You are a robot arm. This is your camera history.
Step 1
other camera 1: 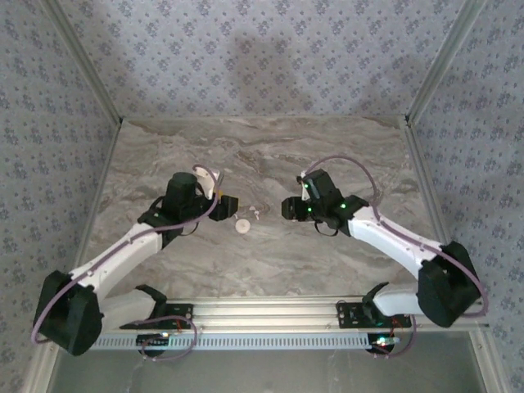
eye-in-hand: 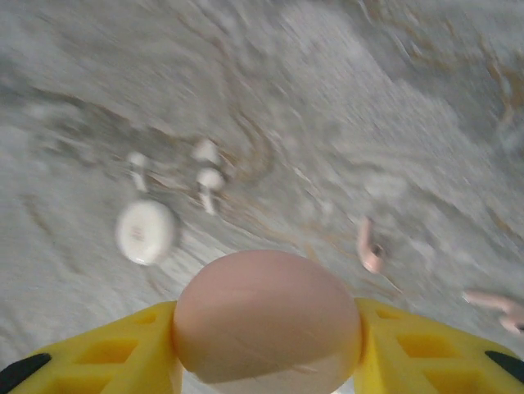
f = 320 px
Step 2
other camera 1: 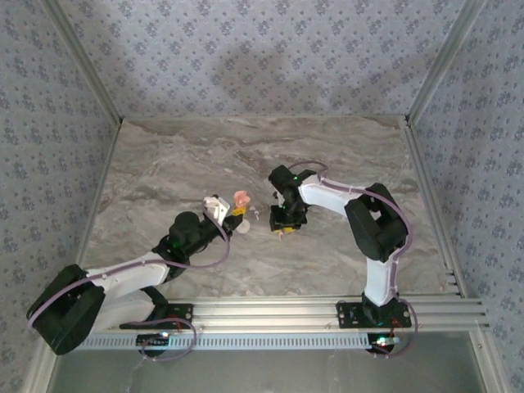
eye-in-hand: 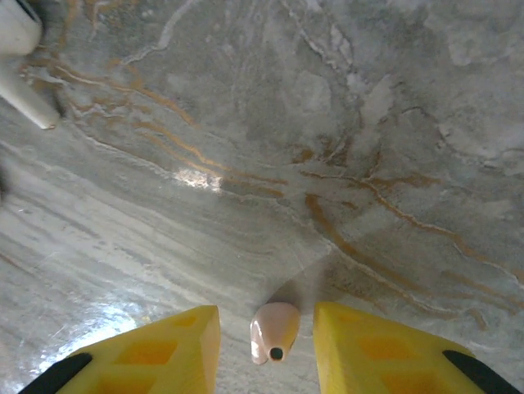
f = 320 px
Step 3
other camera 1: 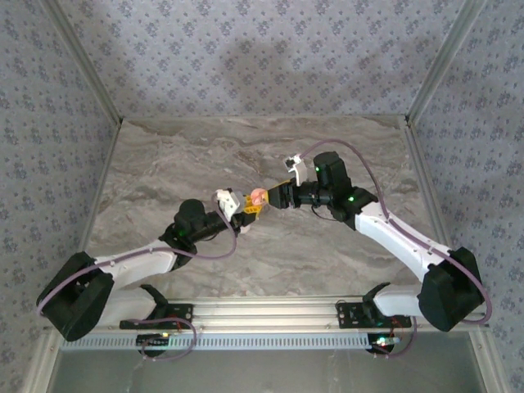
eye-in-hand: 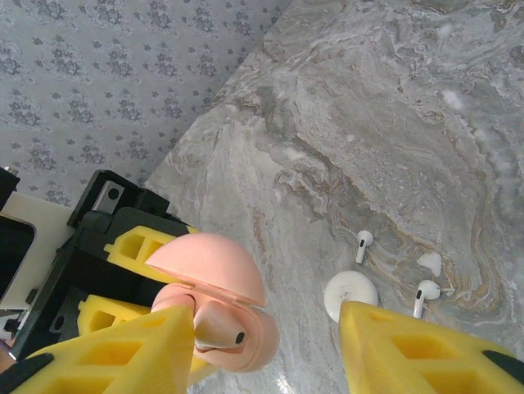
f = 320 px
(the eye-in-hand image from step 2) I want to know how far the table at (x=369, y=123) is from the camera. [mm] 69
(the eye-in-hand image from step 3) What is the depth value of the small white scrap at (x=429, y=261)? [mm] 278
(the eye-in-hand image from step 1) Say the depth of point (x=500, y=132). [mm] 173
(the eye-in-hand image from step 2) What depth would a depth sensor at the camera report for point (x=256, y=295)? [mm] 103
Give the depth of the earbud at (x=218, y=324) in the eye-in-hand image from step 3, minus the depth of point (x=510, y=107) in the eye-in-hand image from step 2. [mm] 36
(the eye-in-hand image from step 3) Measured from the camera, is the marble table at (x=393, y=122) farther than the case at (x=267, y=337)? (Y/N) Y
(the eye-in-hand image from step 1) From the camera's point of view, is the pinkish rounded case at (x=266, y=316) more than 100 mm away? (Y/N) N
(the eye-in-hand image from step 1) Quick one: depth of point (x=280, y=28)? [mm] 236
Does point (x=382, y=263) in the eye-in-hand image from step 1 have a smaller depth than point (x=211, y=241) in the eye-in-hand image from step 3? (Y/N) N
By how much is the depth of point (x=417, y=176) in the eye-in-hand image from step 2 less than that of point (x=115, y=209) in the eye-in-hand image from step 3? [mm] 102
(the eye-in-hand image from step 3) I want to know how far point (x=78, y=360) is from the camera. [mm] 63
